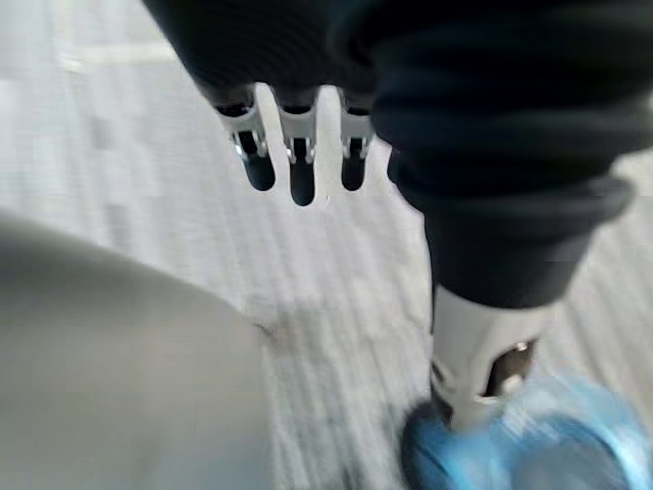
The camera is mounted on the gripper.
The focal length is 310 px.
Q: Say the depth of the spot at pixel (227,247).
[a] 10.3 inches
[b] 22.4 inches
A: b
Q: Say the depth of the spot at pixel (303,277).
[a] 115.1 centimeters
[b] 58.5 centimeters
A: b
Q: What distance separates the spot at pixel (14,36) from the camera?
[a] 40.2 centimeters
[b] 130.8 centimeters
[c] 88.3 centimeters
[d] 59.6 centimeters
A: d
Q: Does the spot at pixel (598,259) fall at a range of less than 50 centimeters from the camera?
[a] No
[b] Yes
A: a
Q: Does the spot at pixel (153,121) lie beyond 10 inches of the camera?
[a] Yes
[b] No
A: a
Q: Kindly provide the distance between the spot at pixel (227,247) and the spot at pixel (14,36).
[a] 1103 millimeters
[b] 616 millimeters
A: b
